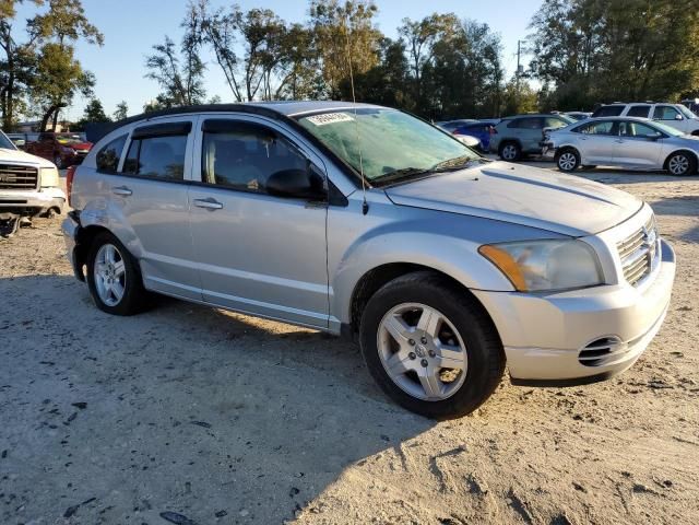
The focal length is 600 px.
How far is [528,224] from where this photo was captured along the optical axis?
2969 mm

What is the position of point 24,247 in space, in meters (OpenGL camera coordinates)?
(-4.50, 0.20, -8.30)

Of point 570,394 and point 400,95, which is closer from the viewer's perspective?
point 570,394

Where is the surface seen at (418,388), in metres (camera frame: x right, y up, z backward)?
(0.39, -0.70, -3.33)

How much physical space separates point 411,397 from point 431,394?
0.43 ft

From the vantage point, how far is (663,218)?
880 cm

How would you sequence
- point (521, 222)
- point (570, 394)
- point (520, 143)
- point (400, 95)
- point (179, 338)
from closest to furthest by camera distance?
point (521, 222) < point (570, 394) < point (179, 338) < point (520, 143) < point (400, 95)

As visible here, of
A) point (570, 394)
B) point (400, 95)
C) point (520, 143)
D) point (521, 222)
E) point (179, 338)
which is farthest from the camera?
point (400, 95)

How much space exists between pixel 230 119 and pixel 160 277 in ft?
4.58

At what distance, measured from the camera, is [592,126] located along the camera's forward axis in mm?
15938

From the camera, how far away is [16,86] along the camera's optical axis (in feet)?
122

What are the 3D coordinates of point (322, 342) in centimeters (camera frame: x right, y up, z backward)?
(-20, -60, -446)

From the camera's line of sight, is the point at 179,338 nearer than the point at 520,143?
Yes

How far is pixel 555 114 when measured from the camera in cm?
2188

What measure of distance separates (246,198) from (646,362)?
111 inches

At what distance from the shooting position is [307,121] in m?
3.91

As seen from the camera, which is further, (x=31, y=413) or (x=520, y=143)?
(x=520, y=143)

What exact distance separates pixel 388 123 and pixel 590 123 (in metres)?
13.4

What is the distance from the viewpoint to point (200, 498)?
2.69 metres

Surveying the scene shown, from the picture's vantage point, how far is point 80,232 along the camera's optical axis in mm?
5297

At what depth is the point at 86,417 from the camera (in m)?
3.42

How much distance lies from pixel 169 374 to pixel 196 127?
177cm

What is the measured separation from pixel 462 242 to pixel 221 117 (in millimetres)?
2126
